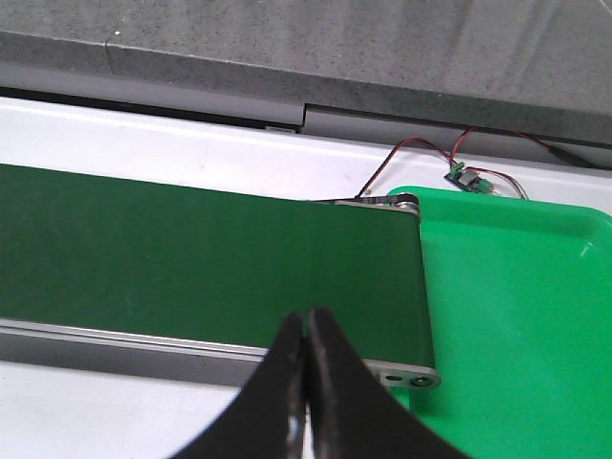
- Next: depth of pixel (295, 187) minus depth of pixel (544, 366).
A: 174 millimetres B: 85 millimetres C: 121 millimetres
- C
- What distance is pixel (405, 209) from the camera at?
A: 732 millimetres B: 428 millimetres
- B
- I'd like to know which is nearer the camera: pixel (557, 405) or pixel (400, 181).
A: pixel (557, 405) B: pixel (400, 181)
- A
- How far does pixel (114, 360) lie from the point of view of this shot?
A: 236 millimetres B: 351 millimetres C: 159 millimetres D: 107 millimetres
- B
